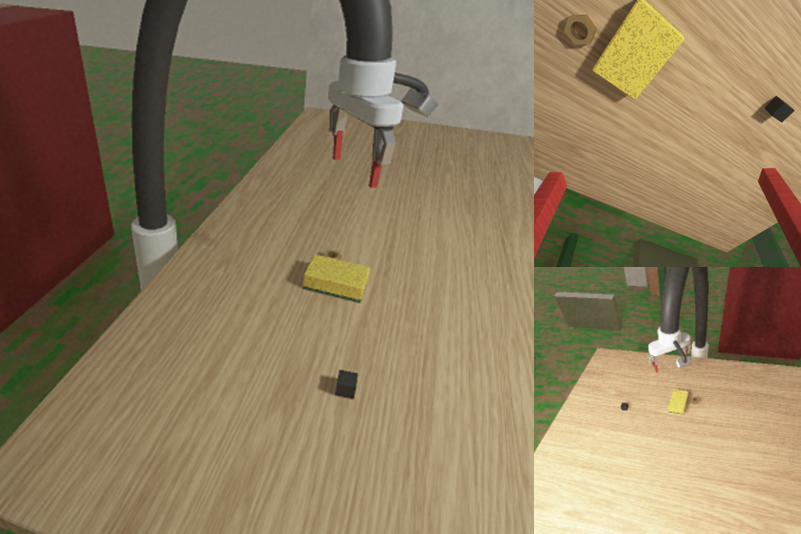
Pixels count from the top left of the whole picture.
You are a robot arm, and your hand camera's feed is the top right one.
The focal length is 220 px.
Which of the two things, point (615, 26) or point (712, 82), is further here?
point (712, 82)

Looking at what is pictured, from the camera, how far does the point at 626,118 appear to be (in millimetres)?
361

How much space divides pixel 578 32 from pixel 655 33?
0.105 metres

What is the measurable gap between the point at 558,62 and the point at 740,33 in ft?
0.839

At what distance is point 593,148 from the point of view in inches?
15.46

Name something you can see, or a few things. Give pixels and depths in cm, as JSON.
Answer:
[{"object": "sponge", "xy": [638, 49], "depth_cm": 26.8}, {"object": "block", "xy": [779, 109], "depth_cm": 34.2}, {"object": "nut", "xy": [573, 33], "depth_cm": 27.3}]

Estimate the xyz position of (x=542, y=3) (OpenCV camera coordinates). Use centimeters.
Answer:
(-15.2, -15.8, 26.2)

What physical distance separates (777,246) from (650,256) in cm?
99.7

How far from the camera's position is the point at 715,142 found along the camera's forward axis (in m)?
0.403

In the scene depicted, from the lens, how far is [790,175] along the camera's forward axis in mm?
470

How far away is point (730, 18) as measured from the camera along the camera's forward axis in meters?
0.287

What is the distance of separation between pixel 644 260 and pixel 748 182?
1.572 m

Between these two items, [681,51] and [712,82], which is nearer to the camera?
[681,51]

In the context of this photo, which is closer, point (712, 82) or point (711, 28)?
point (711, 28)

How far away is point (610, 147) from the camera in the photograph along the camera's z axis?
1.288 feet

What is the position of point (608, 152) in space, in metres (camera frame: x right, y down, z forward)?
(-0.110, 0.035, 0.400)

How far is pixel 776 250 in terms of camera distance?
1651 millimetres

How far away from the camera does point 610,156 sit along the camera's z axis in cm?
40.6
